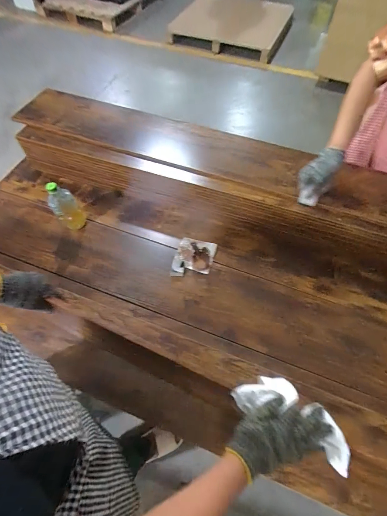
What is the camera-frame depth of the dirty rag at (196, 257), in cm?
91.6
